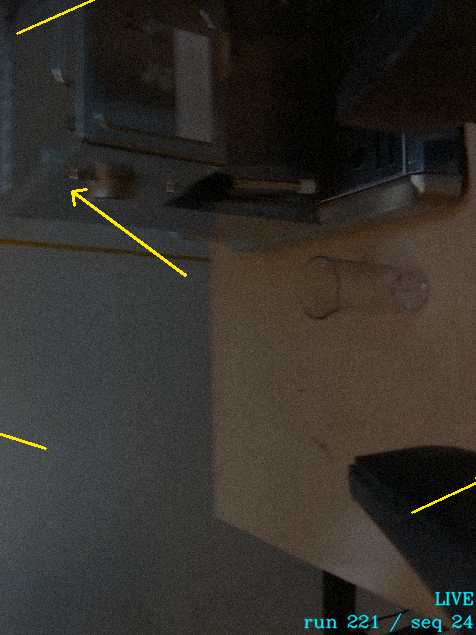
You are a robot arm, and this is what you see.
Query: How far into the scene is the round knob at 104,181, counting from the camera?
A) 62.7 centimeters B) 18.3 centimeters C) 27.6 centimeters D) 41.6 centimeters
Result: D
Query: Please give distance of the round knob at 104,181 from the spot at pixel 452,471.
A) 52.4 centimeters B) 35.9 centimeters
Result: B
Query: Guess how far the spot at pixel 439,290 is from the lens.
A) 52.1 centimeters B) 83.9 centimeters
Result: A
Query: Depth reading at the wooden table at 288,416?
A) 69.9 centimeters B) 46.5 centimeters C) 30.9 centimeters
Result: A
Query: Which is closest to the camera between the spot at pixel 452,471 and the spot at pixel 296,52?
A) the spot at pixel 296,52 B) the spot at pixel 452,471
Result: B
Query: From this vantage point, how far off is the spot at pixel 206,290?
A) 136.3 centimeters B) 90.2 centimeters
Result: A
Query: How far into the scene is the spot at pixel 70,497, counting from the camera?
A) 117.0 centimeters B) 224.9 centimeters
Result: A
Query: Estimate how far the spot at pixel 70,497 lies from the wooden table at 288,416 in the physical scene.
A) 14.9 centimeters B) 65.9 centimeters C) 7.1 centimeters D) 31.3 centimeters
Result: B
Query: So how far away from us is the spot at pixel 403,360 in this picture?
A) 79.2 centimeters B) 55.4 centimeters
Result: B
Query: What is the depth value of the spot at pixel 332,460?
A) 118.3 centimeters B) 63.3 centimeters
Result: B
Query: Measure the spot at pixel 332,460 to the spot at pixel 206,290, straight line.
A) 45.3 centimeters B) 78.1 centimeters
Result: B
